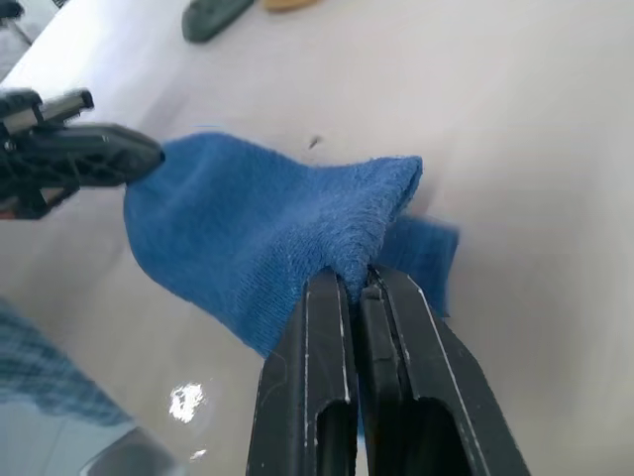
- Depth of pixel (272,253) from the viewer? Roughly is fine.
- I'd estimate 5in.
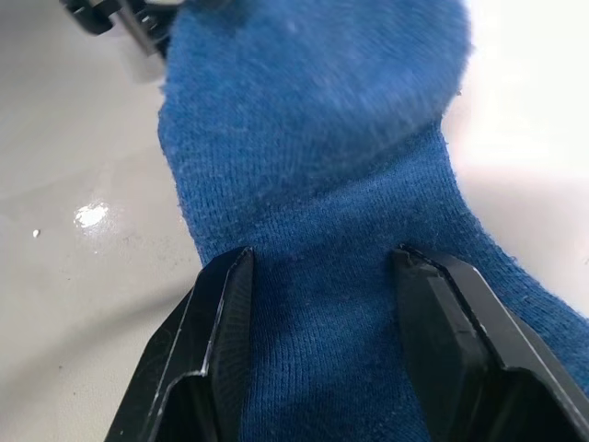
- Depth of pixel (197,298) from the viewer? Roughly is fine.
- I'd estimate 3in.
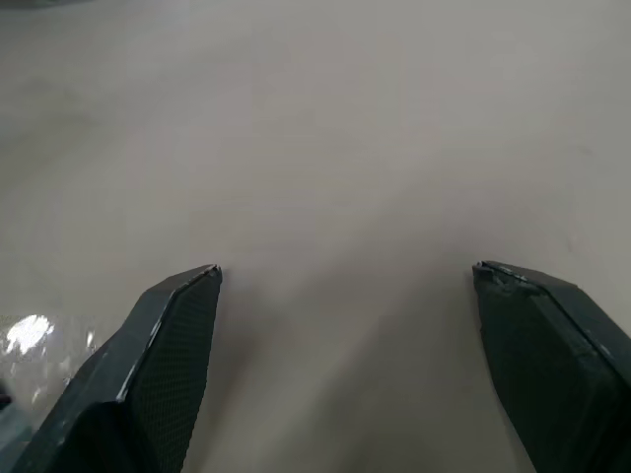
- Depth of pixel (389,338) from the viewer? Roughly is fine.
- I'd estimate 4in.
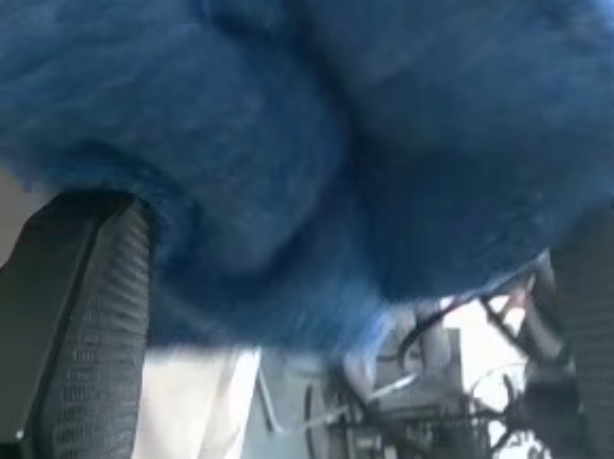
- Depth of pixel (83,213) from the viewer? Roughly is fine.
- I'd estimate 3in.
